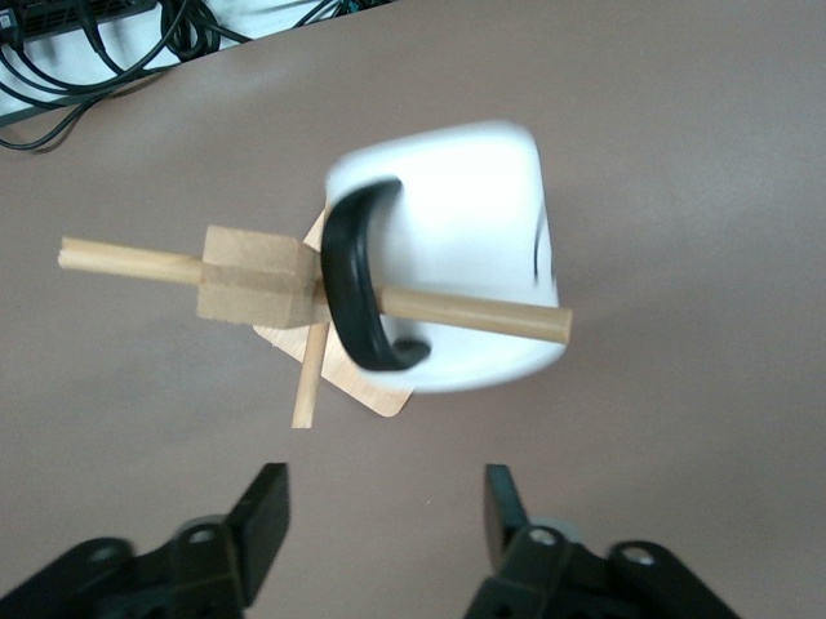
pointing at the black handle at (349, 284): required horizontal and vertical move 10 mm to the left, then 72 mm up
